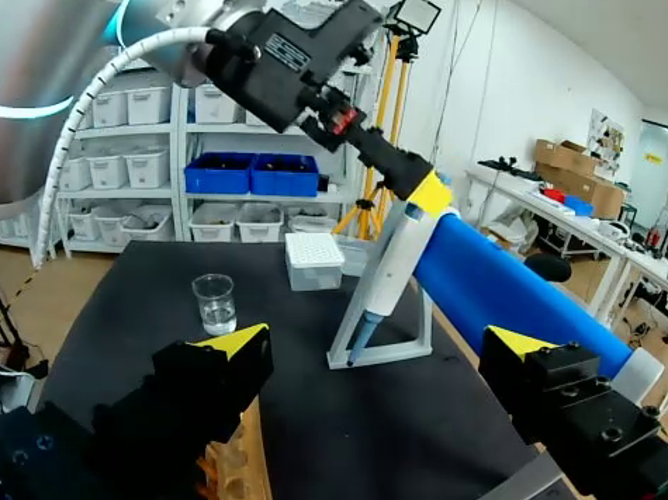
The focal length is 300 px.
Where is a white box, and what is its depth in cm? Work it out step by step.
Location: (314, 259)
Endpoints: (287, 262), (343, 262)
Apparent span = 343 − 287 = 56 px
Actual span ≈ 10.7 cm
Depth = focal length × actual span ÷ apparent span = 300 × 10.7 ÷ 56 = 57.3 cm
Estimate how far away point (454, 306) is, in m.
0.22
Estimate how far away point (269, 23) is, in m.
0.15
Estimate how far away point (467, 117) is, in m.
2.57
